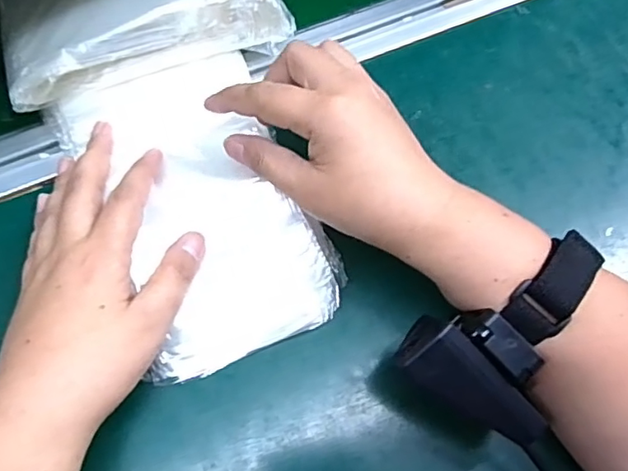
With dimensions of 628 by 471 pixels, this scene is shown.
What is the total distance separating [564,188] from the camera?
1.159 feet

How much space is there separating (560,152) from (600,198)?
0.130 feet

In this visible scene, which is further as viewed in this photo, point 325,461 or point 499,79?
point 499,79

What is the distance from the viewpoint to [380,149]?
0.850ft

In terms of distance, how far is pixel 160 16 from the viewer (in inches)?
12.49

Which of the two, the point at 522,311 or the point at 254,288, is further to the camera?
the point at 254,288

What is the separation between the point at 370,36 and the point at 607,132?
179mm

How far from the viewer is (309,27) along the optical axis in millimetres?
397

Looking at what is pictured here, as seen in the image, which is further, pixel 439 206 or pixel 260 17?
pixel 260 17

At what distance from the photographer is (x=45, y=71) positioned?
31.5 cm

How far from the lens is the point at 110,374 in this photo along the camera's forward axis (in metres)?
0.242

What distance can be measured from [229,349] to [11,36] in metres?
0.236

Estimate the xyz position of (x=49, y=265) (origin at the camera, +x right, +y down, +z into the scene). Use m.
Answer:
(-0.128, 0.015, 0.266)

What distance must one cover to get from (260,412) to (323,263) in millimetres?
86

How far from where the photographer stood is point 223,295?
30.6 centimetres

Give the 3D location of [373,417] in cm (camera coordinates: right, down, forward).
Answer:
(3.2, 9.7, 29.1)

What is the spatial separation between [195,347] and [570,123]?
0.949ft

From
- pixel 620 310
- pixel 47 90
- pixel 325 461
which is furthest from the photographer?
pixel 47 90

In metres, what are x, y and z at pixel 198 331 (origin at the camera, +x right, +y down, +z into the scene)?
(-0.063, 0.052, 0.298)

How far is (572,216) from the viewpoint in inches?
13.57

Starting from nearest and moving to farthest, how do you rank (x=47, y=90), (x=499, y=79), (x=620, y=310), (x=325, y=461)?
(x=620, y=310) < (x=325, y=461) < (x=47, y=90) < (x=499, y=79)

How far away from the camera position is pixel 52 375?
232mm

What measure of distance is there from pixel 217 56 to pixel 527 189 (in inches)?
8.62
